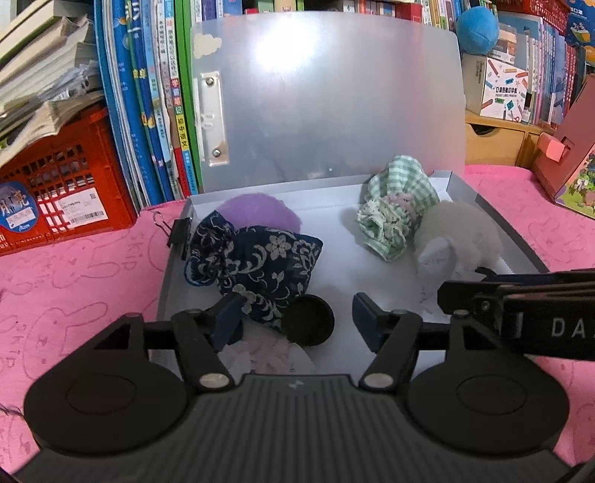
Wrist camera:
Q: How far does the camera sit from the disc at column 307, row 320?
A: 16.9 cm.
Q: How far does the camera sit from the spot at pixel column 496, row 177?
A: 36.0 cm.
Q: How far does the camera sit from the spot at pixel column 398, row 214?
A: 22.3 cm.
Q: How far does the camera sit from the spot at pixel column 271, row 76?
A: 24.9 cm.
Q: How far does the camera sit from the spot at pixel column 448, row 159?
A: 30.4 cm.
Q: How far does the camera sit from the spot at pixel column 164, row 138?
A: 26.3 cm.
